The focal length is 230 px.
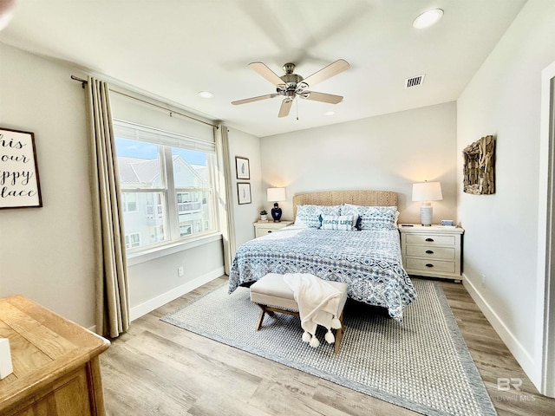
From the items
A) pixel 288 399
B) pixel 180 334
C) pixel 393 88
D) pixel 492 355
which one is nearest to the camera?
pixel 288 399

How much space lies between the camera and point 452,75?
2.58 m

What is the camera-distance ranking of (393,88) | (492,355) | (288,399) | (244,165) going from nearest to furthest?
(288,399), (492,355), (393,88), (244,165)

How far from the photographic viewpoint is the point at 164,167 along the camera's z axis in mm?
3111

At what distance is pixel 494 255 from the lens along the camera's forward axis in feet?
7.20

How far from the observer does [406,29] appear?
178 centimetres

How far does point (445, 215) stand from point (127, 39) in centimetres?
439

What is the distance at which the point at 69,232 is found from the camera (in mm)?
2109

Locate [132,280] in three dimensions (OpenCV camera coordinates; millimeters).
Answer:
(-1640, 818, 2641)

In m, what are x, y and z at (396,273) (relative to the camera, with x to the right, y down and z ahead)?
(1.06, 0.58, 2.07)

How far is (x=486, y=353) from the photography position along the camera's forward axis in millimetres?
1853

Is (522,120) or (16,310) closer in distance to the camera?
(16,310)

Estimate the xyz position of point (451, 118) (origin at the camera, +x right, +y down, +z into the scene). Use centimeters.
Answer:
(258, -133, 347)

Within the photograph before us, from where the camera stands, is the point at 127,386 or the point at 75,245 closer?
the point at 127,386

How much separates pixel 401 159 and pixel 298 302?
307 centimetres

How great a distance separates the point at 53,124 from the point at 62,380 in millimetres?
2159

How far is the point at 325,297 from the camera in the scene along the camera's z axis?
6.31 ft

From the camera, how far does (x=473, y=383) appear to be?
62.3 inches

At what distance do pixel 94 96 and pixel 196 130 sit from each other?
4.64 feet

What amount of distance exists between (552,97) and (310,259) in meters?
2.02

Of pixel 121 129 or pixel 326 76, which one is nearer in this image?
pixel 326 76

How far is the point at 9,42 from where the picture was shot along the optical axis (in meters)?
1.75

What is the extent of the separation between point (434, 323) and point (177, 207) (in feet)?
10.8
